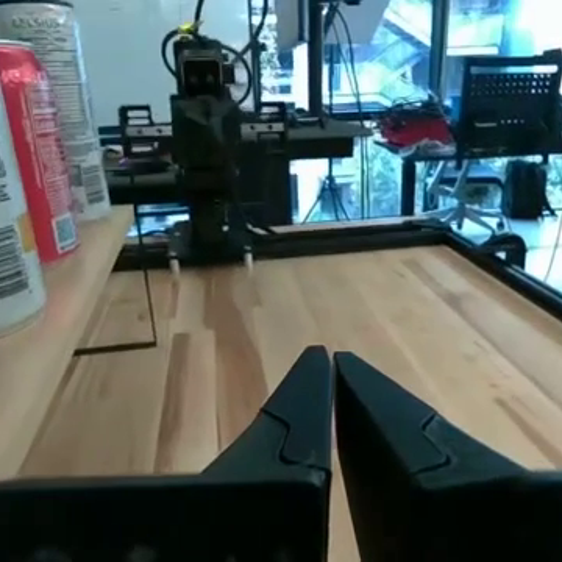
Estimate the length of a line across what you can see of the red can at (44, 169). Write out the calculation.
Actual span ≈ 11.5 cm
Opposite edges: (16, 41), (64, 254)
Apparent span = √((64 − 16)² + (254 − 41)²) = 218 px
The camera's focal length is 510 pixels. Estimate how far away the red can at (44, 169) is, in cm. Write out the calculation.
Distance = focal length × actual span / apparent span = 510 × 11.5 / 218 = 26.9 cm
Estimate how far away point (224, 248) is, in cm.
74.3
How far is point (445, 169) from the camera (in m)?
3.730
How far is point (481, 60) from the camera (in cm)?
225.3
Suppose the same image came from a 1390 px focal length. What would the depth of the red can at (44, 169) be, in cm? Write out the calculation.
Distance = focal length × actual span / apparent span = 1390 × 11.5 / 218 = 73.3 cm
